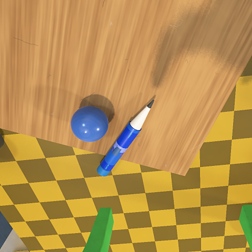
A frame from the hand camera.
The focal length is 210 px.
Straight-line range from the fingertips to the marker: 13.3 cm.
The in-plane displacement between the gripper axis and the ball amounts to 8.0 cm left and 1.0 cm up.
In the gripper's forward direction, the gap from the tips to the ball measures 9.9 cm.
